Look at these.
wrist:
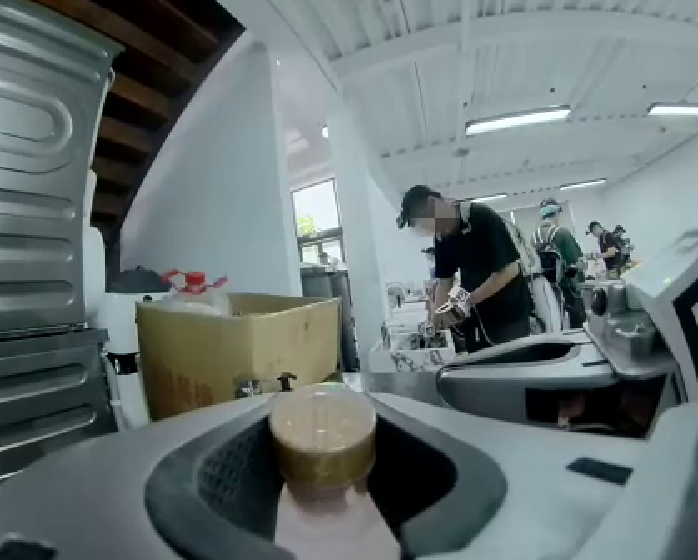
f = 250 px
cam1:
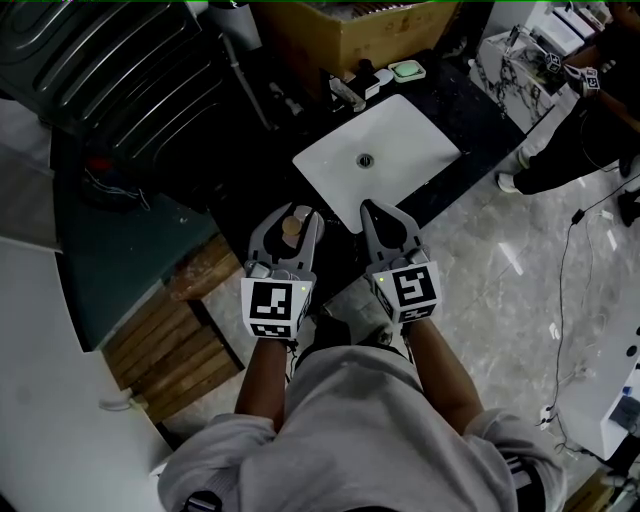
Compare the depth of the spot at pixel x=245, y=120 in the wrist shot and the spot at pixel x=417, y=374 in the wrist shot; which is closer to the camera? The spot at pixel x=417, y=374 in the wrist shot
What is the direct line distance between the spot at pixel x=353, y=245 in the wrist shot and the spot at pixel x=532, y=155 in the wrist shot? Around 410 cm
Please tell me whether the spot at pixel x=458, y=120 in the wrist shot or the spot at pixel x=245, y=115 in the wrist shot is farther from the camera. The spot at pixel x=458, y=120 in the wrist shot
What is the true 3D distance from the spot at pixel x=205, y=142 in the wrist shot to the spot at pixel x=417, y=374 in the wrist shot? Around 170 cm
